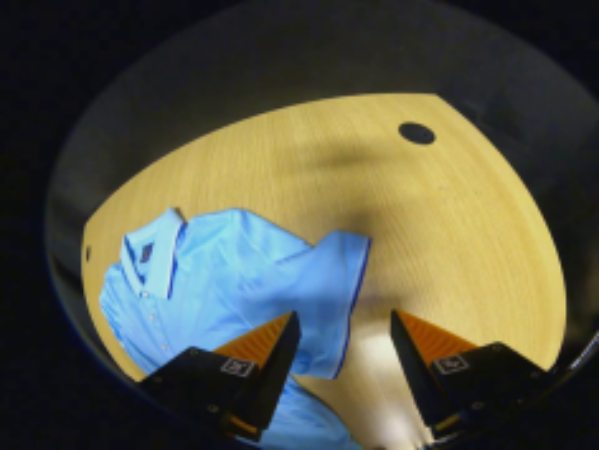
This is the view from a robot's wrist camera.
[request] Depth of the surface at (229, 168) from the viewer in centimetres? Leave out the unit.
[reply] 24.2
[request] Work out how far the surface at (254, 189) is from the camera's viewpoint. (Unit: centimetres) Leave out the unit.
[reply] 21.8
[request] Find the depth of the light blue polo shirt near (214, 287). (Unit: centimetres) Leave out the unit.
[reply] 16.6
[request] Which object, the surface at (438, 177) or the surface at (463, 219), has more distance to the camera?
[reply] surface at (438, 177)
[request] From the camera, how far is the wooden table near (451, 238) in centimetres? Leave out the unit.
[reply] 15.2
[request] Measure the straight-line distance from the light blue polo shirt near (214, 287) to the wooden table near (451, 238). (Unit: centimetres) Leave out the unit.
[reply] 23.1
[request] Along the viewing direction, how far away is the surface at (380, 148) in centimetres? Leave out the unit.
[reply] 21.1
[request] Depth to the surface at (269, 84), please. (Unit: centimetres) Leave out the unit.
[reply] 22.6
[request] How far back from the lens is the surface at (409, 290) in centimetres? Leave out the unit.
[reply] 14.4
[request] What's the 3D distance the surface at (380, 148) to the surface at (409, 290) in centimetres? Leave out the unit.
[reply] 18.3
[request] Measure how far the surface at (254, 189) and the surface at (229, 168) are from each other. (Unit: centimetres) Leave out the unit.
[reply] 6.1
